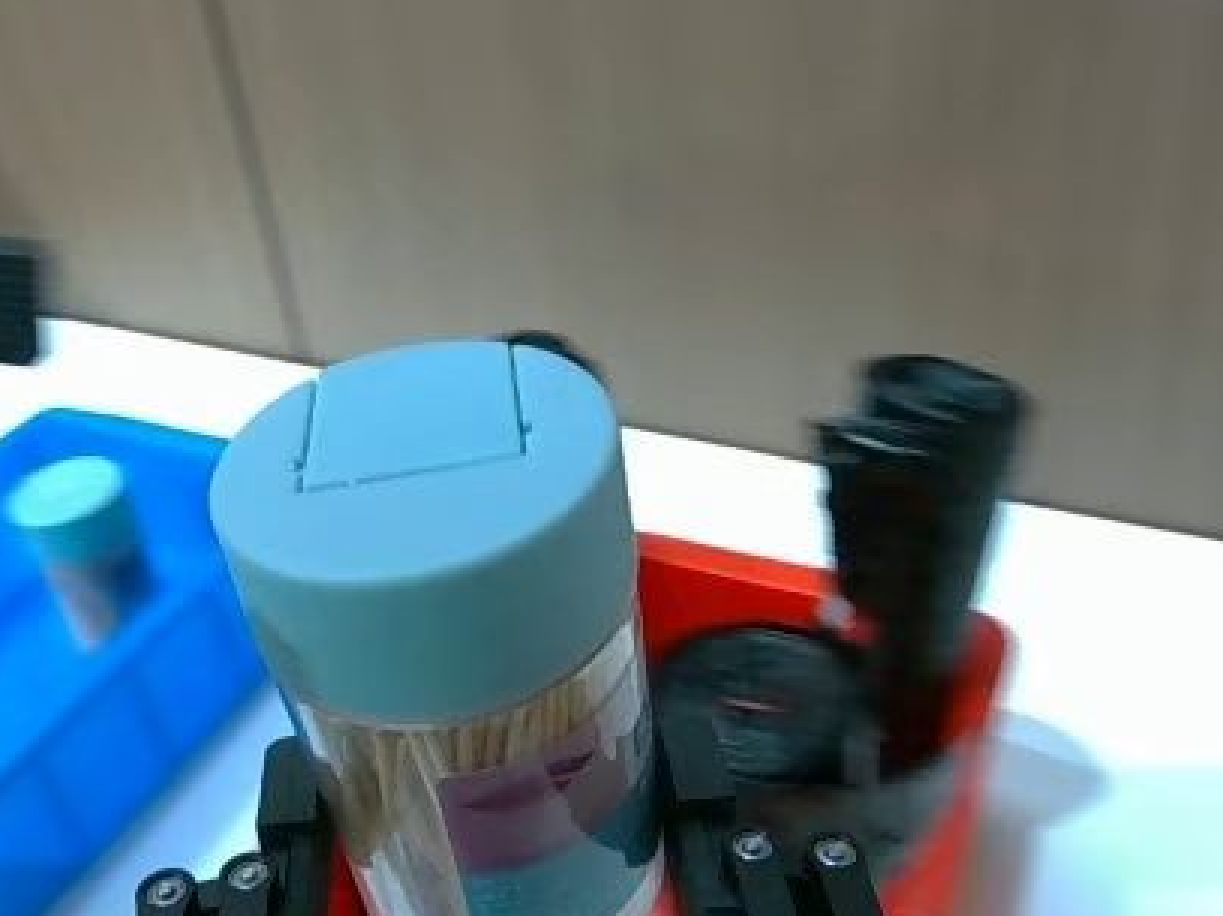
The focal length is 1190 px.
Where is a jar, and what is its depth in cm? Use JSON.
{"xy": [446, 674], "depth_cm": 11.6}
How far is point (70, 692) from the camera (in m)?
0.41
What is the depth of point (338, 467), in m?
0.12
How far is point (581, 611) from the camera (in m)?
0.12
